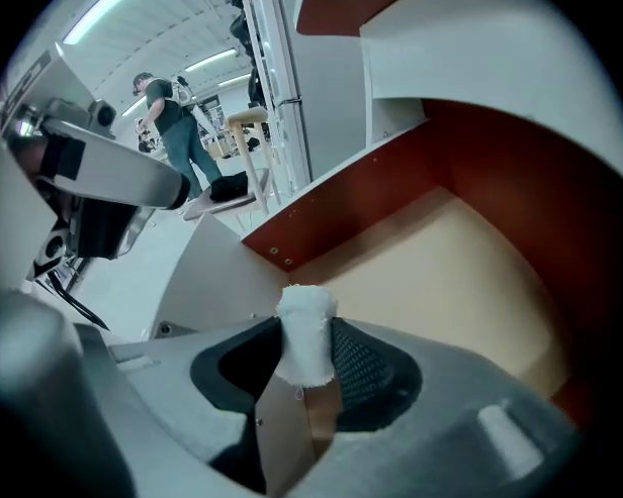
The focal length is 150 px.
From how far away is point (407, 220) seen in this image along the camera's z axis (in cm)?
18.5

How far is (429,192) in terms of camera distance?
0.595 feet

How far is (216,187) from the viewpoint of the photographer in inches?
20.85

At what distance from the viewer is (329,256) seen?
230 mm

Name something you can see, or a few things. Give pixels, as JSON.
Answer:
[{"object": "open desk drawer", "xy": [463, 282]}]

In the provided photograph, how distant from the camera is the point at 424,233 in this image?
0.535 ft

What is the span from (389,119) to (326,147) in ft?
1.35

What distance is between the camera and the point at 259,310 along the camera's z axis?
0.564 ft

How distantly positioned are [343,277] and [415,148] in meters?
0.18

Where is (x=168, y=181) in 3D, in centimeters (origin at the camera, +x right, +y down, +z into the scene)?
(-7.9, -3.7, 6.1)

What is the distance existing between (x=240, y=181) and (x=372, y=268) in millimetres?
636

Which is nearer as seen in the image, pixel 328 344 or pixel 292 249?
pixel 328 344

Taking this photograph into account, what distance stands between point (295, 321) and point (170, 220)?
265.9 centimetres

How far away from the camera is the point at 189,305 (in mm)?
104

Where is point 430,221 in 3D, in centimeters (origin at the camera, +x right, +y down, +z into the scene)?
(15.0, -3.4, 16.5)

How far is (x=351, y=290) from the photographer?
18.3cm

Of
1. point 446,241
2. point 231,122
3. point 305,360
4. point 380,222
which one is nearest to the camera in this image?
point 305,360

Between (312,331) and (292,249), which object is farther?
(292,249)
